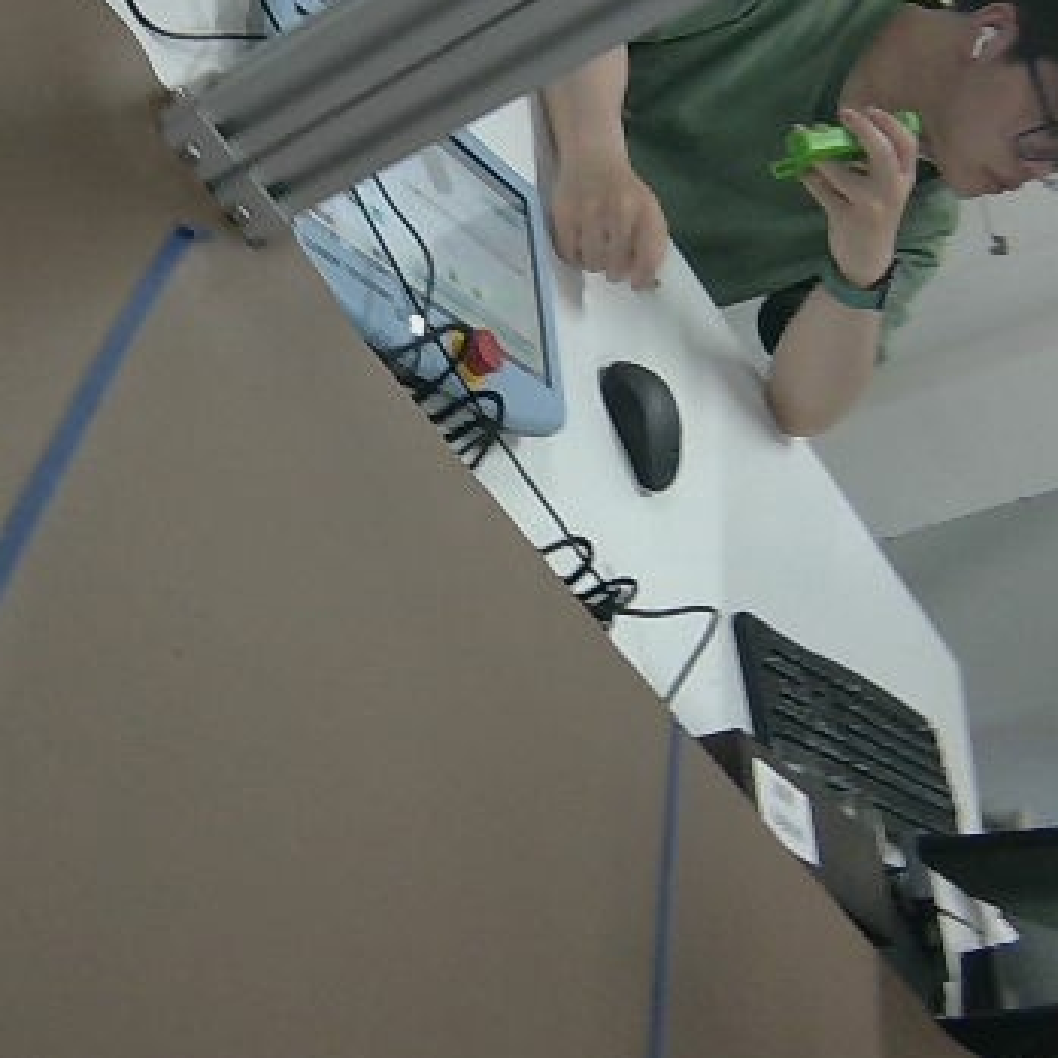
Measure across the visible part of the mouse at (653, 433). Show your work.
True span ≈ 10.1 cm
Opposite edges: (622, 362), (673, 478)
Span in pixels = √((673 − 622)² + (478 − 362)²) = 127 px
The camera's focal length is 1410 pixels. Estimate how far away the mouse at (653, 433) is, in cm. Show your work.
Depth = focal length × true span ÷ span in pixels = 1410 × 10.1 ÷ 127 = 112.1 cm
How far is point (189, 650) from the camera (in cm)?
49.2
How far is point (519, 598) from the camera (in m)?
0.69
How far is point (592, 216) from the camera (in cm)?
111.3
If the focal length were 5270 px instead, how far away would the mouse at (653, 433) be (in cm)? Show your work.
Depth = focal length × true span ÷ span in pixels = 5270 × 10.1 ÷ 127 = 419.1 cm
